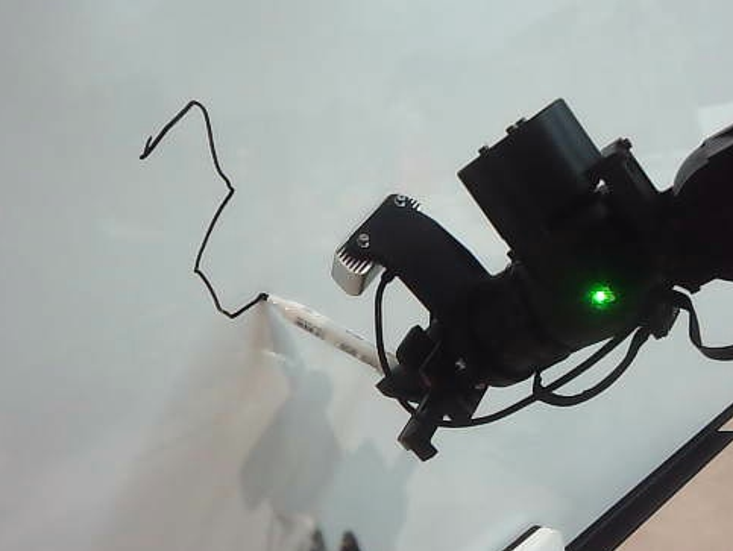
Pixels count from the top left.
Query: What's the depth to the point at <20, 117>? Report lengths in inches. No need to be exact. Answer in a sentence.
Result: The estimated depth of the point at <20, 117> from the camera is 16 inches.
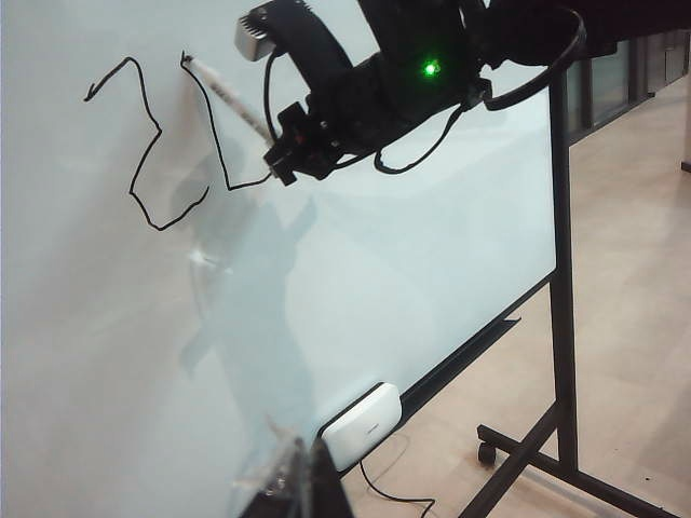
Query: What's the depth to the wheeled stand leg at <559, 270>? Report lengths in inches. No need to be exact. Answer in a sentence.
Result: The estimated depth of the wheeled stand leg at <559, 270> from the camera is 39 inches.
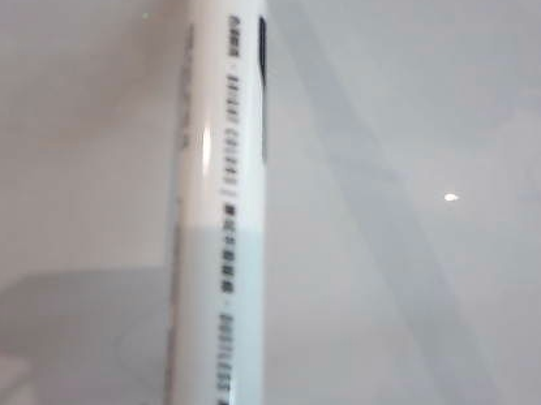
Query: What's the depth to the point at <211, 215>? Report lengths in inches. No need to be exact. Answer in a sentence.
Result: The estimated depth of the point at <211, 215> from the camera is 4 inches.
